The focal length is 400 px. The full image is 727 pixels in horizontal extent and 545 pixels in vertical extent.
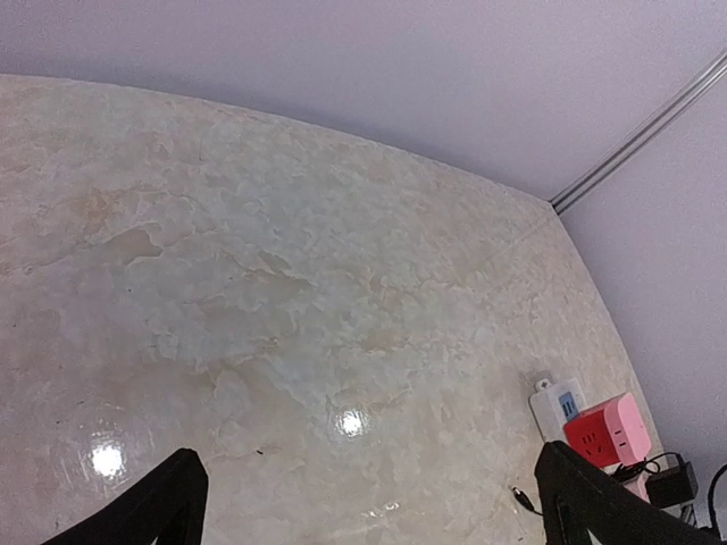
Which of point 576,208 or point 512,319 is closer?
point 512,319

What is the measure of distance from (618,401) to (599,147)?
585 millimetres

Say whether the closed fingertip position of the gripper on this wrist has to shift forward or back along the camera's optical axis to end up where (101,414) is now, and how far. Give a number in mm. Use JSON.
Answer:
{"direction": "forward", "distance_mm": 91}

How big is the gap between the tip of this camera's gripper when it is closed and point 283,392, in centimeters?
17.8

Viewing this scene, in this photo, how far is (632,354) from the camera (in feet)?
2.26

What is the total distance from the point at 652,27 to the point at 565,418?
0.59m

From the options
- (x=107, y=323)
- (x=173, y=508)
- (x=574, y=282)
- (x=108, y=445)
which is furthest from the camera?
(x=574, y=282)

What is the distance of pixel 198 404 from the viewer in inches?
8.80

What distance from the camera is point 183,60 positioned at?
1.115ft

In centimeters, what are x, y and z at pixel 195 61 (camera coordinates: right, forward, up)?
(-17.3, 34.7, 21.7)

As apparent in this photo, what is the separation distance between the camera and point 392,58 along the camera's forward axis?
419 mm

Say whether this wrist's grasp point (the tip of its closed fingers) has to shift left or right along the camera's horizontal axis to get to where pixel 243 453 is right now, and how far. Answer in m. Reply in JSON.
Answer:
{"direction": "left", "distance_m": 0.076}

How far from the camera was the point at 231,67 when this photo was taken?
14.53 inches

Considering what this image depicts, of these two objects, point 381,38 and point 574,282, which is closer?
point 381,38

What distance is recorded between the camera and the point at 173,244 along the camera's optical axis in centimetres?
27.1

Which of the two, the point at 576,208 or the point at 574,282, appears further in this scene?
the point at 576,208

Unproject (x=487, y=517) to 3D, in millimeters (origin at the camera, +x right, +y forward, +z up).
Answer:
(105, 289, -209)

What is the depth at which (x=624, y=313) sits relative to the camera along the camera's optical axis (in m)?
0.71

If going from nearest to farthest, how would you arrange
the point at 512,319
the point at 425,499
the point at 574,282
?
1. the point at 425,499
2. the point at 512,319
3. the point at 574,282

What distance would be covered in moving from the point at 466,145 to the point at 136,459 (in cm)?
58.6

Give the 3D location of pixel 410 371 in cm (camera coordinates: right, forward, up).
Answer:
(3.9, 33.3, -8.4)

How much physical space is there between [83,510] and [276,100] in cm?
43.0

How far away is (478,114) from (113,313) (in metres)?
0.52

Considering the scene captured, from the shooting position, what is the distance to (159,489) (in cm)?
7.2

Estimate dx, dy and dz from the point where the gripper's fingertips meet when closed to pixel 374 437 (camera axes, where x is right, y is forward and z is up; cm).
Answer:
(0.6, 18.5, -7.0)

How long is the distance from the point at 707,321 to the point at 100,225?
2.978ft

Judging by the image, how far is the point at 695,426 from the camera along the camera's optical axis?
1.809 feet
